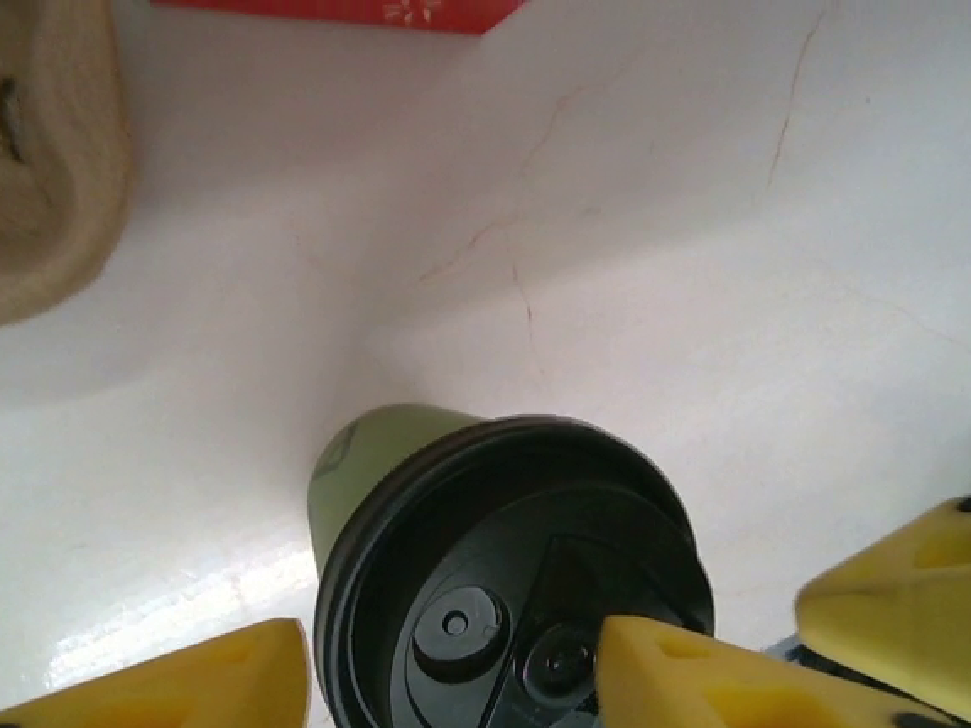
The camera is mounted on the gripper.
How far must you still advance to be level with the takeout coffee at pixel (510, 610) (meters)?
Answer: 0.027 m
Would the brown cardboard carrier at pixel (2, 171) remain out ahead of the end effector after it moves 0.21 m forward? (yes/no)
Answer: no
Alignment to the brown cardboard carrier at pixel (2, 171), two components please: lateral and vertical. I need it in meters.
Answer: left by 0.124 m / up by 0.051 m
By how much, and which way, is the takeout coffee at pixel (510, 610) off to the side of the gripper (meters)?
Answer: right by 0.011 m
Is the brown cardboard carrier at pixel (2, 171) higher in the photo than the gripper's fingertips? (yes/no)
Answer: yes
